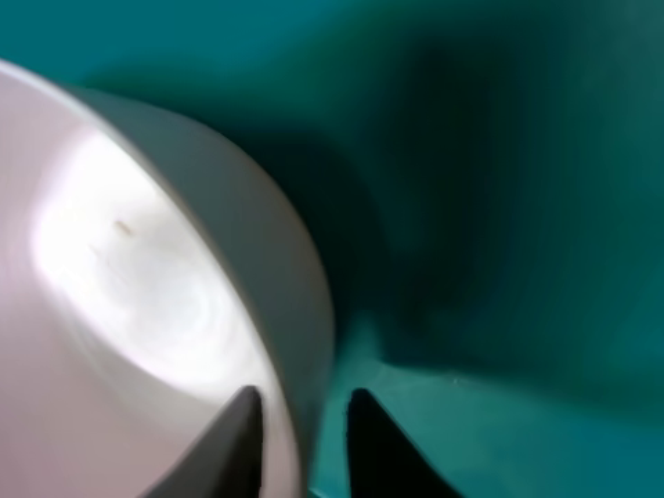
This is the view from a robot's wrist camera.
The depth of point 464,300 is 10.3 cm.
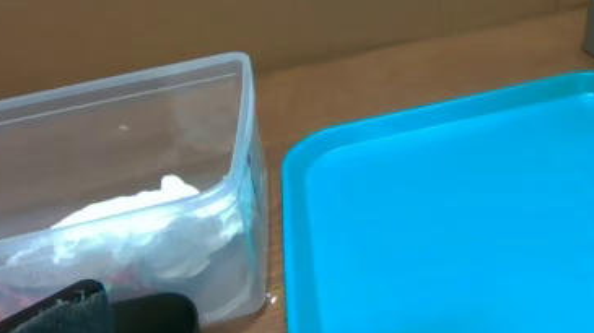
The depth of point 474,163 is 38.6 cm.
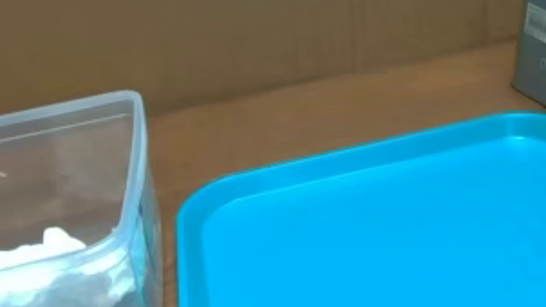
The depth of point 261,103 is 59.7 cm.
